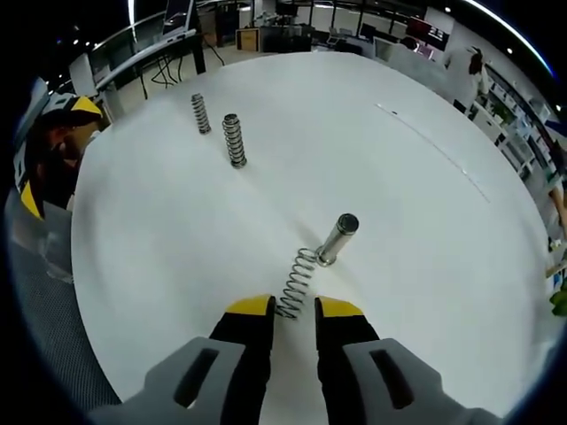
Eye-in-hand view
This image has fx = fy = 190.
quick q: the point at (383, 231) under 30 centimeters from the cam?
yep

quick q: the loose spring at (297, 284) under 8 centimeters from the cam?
nope

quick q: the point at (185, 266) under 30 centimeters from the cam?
yep

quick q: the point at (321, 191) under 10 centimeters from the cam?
nope

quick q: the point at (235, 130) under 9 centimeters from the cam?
nope

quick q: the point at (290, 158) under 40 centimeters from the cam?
yep

